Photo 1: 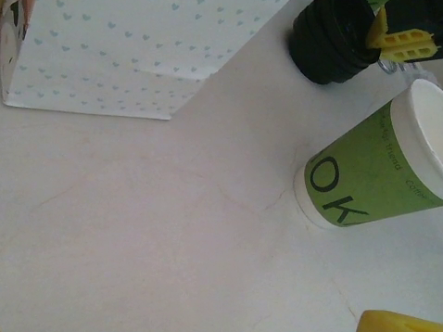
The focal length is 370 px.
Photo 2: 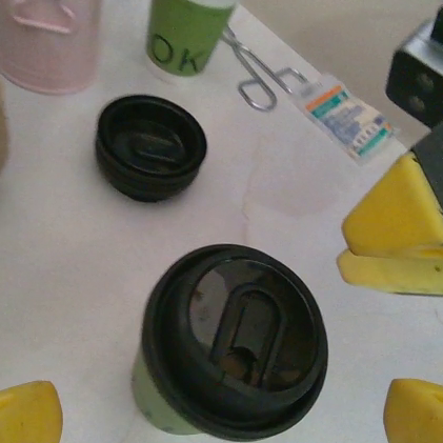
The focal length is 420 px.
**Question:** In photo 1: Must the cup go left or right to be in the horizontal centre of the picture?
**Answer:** Left.

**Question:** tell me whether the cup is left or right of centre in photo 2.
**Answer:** Left.

